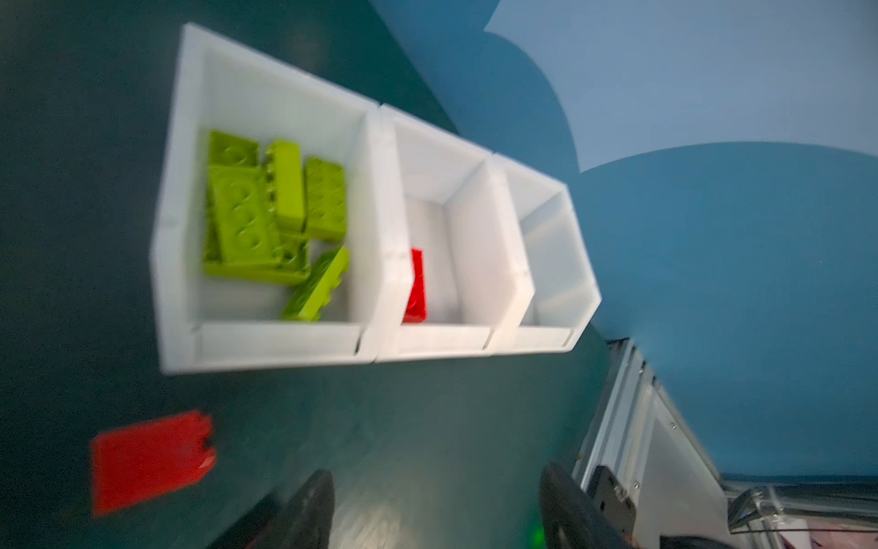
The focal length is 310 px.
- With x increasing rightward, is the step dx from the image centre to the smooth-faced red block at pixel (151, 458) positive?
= no
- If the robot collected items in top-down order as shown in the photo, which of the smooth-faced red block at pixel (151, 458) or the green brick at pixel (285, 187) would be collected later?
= the smooth-faced red block
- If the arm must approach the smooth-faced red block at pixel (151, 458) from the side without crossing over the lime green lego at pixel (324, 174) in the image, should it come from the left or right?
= left
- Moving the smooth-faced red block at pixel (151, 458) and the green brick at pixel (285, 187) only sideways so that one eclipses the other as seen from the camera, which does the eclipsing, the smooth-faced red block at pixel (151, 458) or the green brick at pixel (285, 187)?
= the smooth-faced red block
